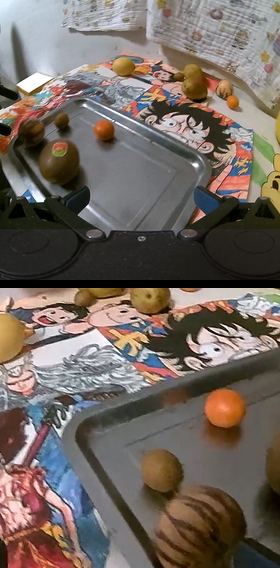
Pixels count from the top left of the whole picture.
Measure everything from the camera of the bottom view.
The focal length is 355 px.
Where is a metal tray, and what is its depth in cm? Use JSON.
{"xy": [112, 468], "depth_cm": 25.8}
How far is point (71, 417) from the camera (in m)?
0.296
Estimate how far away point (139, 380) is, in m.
0.337
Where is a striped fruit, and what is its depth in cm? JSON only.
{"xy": [199, 537], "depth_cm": 16.9}
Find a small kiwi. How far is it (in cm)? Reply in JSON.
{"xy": [161, 469], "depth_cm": 22.8}
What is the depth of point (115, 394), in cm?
31.8
